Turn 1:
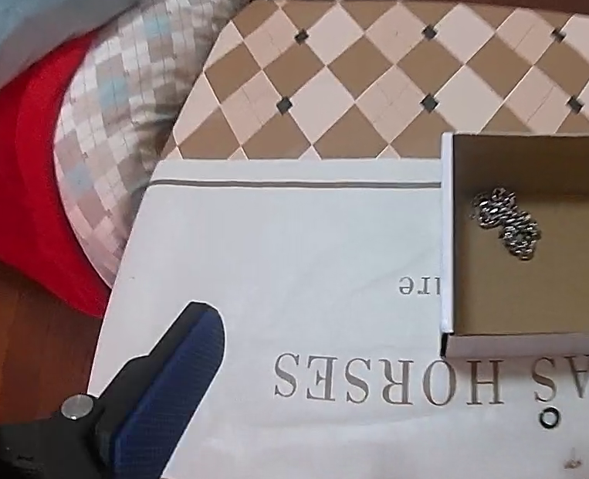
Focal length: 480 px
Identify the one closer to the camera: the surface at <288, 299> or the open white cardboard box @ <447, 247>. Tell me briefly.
It looks like the open white cardboard box @ <447, 247> is nearer.
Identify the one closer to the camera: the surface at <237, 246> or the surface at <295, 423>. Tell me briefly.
Pretty sure it's the surface at <295, 423>.
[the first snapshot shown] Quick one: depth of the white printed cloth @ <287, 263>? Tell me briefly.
333 millimeters, roughly.
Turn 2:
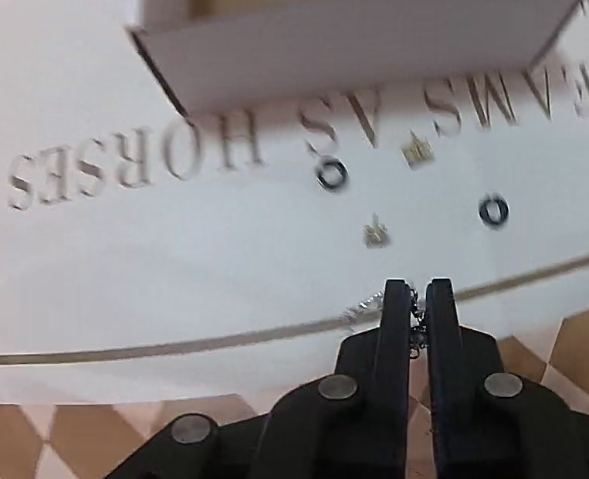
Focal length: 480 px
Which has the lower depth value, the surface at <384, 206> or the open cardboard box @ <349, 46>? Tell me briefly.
Pretty sure it's the open cardboard box @ <349, 46>.
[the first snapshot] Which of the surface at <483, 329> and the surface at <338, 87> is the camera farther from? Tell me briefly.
The surface at <338, 87> sits farther back.
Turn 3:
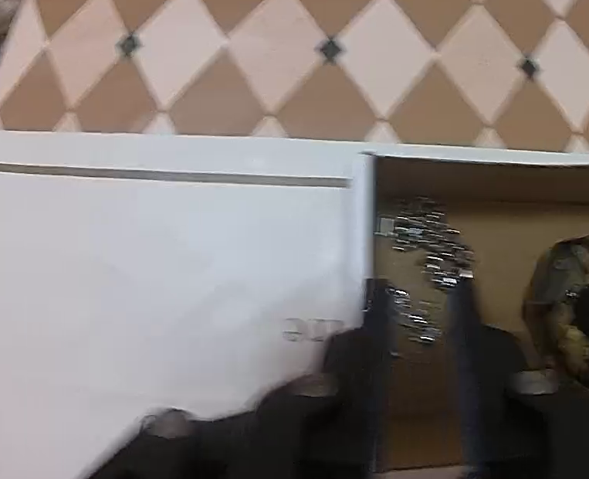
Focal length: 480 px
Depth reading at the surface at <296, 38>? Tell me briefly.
It's roughly 252 millimeters from the lens.
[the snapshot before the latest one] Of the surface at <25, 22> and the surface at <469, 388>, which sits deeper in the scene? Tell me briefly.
The surface at <25, 22>, by depth.
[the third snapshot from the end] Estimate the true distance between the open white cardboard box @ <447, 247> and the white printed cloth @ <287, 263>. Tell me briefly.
I get 130 millimeters.
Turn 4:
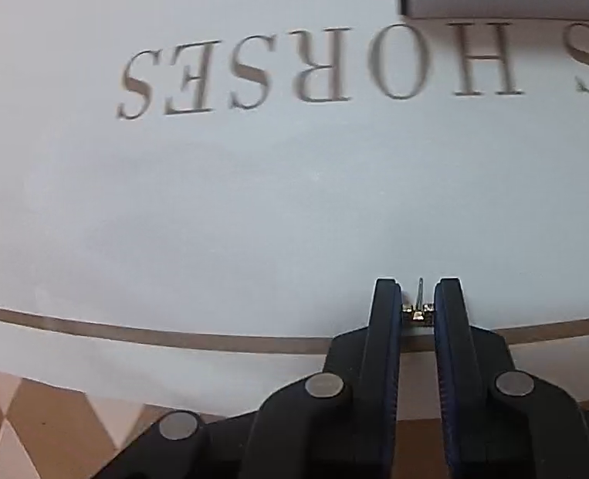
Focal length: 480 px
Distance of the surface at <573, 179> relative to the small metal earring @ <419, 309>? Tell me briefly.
61 millimeters
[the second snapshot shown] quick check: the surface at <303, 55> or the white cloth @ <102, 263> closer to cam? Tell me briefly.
The surface at <303, 55> is the nearer one.
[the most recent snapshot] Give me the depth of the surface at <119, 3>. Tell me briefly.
It's 177 millimeters away.
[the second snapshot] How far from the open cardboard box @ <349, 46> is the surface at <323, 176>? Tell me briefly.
Around 59 millimeters, point to point.
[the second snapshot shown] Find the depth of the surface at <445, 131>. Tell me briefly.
Its depth is about 209 millimeters.
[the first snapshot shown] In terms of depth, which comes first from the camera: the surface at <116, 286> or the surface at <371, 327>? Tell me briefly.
Going with the surface at <371, 327>.
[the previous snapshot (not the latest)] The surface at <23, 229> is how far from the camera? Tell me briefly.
Roughly 245 millimeters from the viewpoint.
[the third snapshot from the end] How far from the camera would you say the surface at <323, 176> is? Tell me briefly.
210 millimeters, roughly.
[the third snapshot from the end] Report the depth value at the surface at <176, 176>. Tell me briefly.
216 millimeters.
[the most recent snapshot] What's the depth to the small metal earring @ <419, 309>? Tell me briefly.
Roughly 130 millimeters from the viewpoint.
